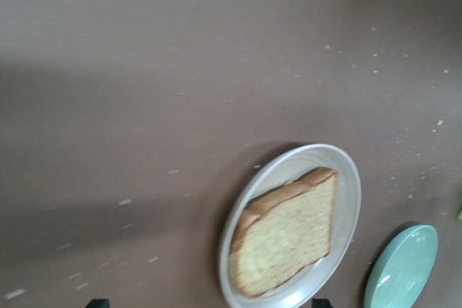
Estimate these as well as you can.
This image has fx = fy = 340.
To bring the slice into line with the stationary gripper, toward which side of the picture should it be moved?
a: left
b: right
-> a
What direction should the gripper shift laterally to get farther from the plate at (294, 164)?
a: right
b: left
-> b
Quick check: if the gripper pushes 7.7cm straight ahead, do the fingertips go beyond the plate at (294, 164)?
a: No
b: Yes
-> a
